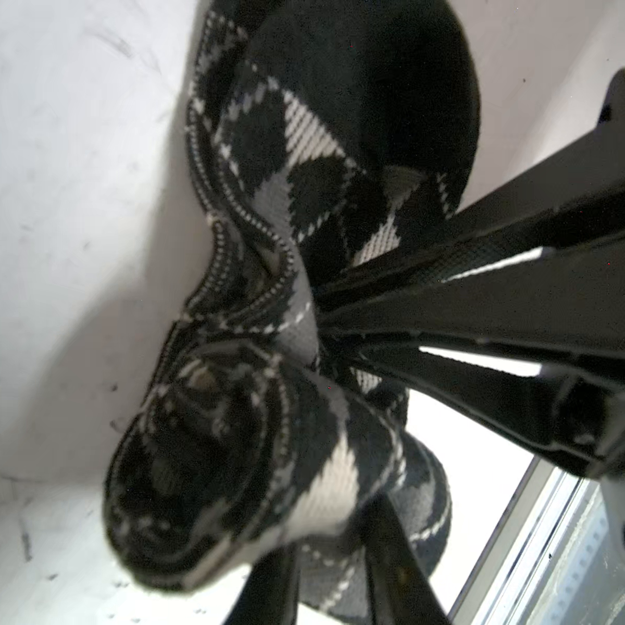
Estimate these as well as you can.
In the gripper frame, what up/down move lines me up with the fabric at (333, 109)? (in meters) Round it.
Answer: 0.09 m up
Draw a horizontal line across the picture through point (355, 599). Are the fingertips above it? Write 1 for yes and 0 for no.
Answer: 1
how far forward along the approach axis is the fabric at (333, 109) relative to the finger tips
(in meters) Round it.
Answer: 0.04 m
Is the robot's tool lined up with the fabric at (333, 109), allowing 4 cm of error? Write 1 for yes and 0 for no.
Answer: 0
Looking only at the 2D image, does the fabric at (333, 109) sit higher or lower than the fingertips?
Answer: higher
